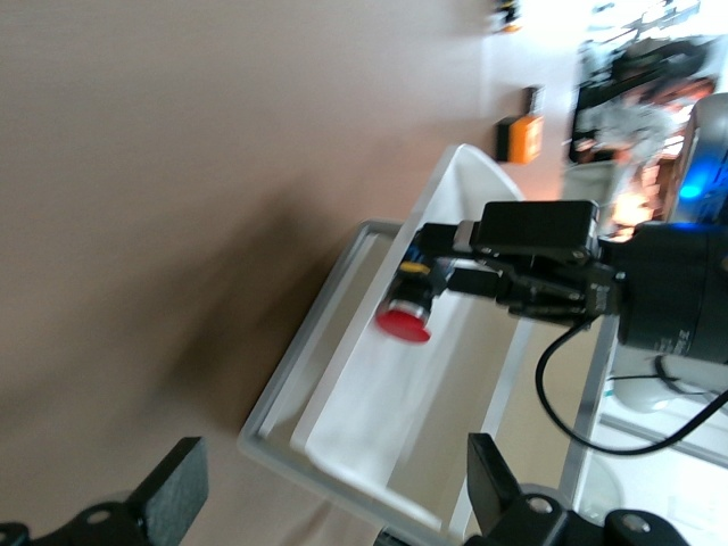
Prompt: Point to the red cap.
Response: (403, 324)

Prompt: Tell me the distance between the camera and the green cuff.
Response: I can't see the green cuff here.

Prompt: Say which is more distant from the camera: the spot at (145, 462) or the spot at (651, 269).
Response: The spot at (145, 462).

